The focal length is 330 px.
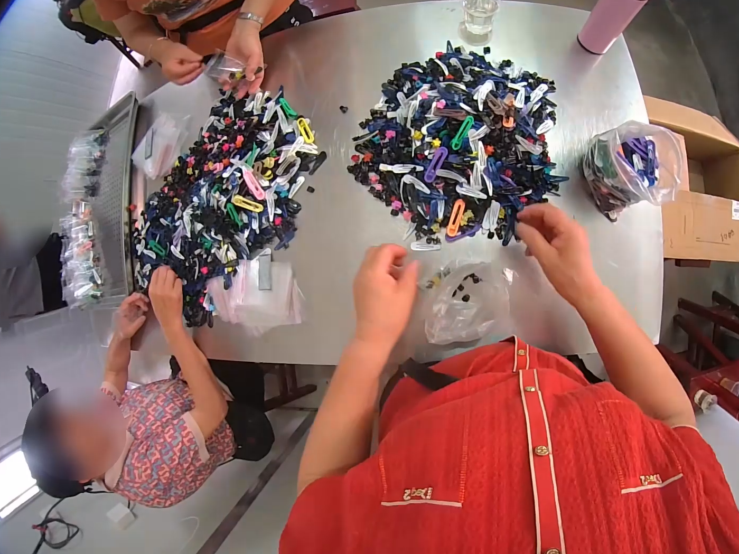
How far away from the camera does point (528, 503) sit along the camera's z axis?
155 millimetres

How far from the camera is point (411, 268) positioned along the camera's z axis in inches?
16.10

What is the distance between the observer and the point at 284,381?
127.7cm

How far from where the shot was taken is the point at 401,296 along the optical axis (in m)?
0.384

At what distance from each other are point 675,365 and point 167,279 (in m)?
1.548

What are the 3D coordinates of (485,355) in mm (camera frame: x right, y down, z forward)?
(145, 98, 382)

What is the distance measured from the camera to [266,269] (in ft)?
1.883

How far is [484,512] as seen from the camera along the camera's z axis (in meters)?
0.160

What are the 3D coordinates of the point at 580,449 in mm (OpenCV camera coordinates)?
(150, 127, 176)

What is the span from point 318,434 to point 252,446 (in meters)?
0.641

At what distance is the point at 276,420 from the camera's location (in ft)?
4.356

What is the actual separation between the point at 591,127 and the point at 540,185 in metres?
0.159

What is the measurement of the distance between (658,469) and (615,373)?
17.5 centimetres

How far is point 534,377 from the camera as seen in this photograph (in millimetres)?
286

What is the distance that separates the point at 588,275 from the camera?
0.303 metres

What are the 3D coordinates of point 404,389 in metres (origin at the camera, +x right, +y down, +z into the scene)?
(0.046, 0.157, 0.432)

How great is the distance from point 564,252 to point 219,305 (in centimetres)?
60.0

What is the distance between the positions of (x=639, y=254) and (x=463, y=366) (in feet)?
1.256
